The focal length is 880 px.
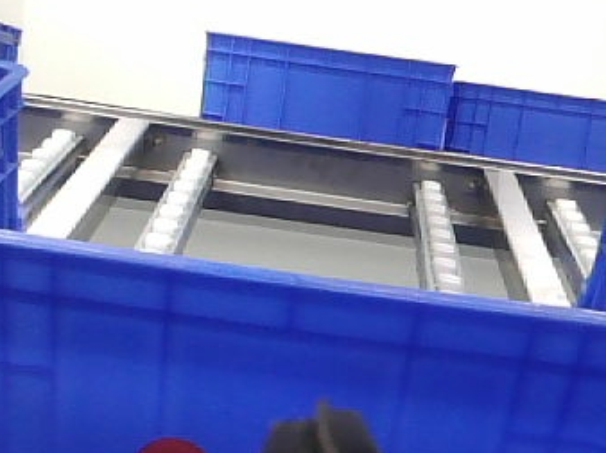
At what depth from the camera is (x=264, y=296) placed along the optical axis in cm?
48.7

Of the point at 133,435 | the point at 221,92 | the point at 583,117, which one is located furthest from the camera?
the point at 583,117

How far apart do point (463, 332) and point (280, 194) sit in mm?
686

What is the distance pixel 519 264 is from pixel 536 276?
3.2 cm

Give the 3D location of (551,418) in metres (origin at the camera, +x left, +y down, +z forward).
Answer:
(-0.143, 0.111, 0.509)

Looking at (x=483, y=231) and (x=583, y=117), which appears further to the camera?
(x=583, y=117)

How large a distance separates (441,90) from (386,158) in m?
0.398

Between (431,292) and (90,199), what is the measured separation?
527mm

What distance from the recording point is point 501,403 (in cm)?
50.6

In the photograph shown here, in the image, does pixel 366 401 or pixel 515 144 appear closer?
pixel 366 401

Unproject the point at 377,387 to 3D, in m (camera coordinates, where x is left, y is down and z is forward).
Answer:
(-0.043, 0.093, 0.506)

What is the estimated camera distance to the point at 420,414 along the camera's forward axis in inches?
20.14

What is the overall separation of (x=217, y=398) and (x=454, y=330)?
14.3 cm

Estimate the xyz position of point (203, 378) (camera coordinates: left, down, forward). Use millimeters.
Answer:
(58, 88, 510)

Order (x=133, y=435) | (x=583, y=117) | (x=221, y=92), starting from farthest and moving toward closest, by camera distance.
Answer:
(x=583, y=117) → (x=221, y=92) → (x=133, y=435)

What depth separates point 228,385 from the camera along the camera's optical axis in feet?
1.675

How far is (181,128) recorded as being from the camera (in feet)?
3.783

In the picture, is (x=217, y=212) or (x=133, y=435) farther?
(x=217, y=212)

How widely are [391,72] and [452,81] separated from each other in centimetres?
10.4

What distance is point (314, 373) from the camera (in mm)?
504

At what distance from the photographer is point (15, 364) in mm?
514

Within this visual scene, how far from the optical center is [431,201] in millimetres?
1099

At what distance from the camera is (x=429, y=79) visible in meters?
1.503
